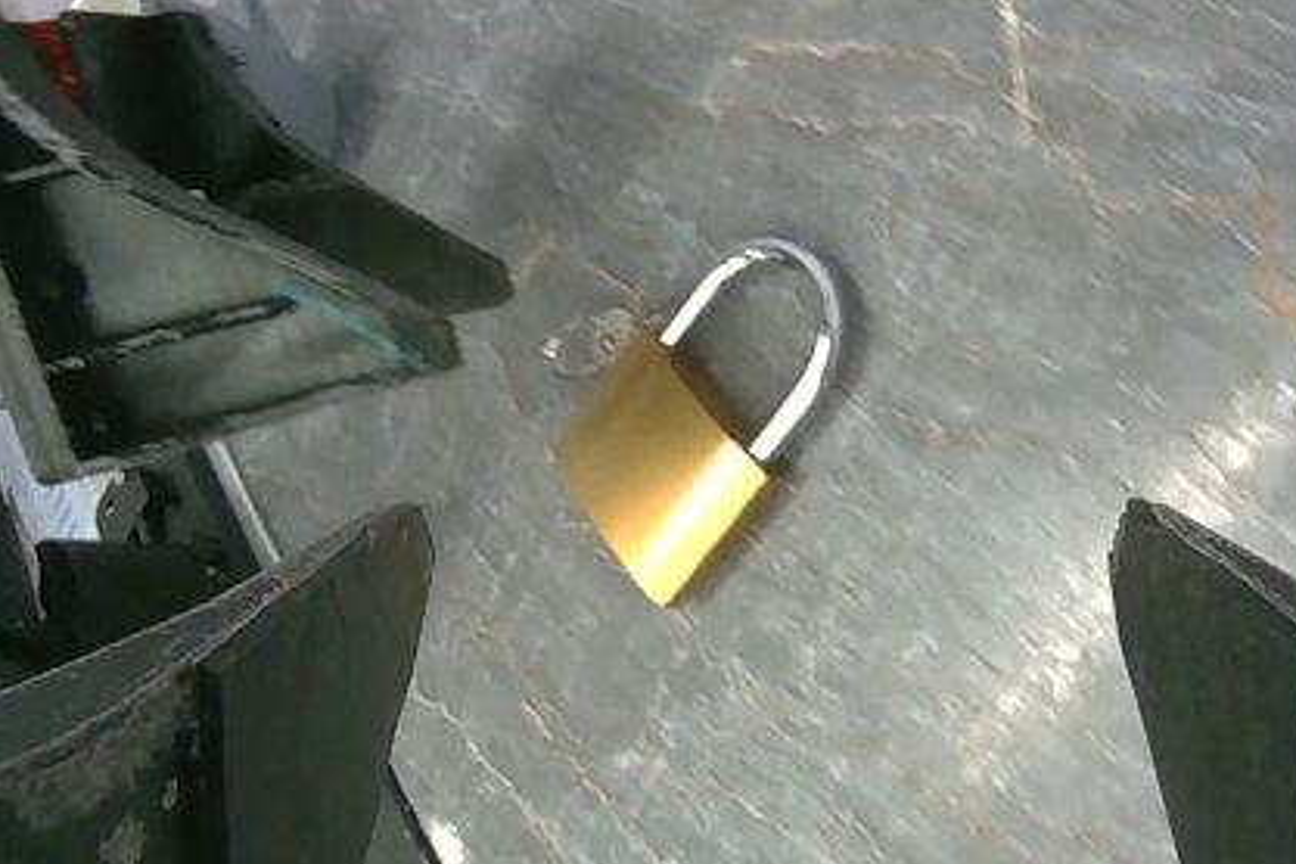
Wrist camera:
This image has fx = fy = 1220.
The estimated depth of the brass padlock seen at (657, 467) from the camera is 13.3 inches.
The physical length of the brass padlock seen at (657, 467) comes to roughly 3.9 inches.
